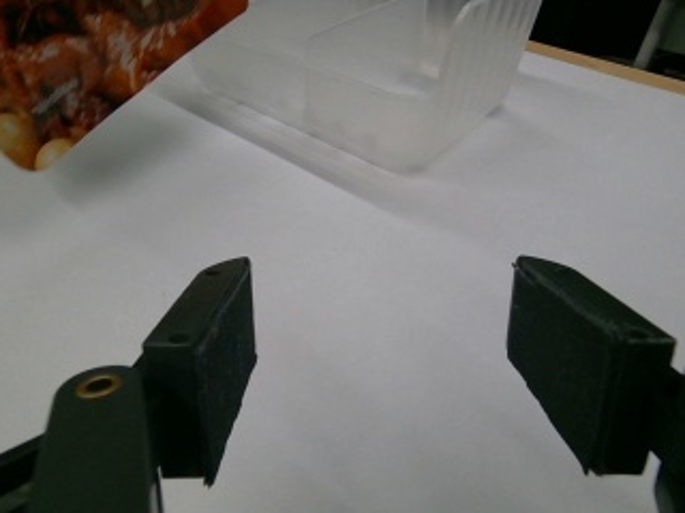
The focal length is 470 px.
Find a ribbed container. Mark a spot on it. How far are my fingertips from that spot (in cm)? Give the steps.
Where the fingertips would meet: at (378, 283), depth ≈ 11.2 cm
Ribbed container: at (377, 73), depth ≈ 33.6 cm
Ahead = object depth - fingertip depth = 33.6 - 11.2 = 22.4 cm
Right of the fingertips ≈ 1.7 cm
Down from the fingertips ≈ -13.9 cm
Straight-line distance = sqrt(ahead^2 + right^2 + down^2) = sqrt(22.4^2 + 1.7^2 + (-13.9)^2) = 26.4 cm
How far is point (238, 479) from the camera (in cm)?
15.7
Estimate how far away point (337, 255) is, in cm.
23.2
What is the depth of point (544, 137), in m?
0.31
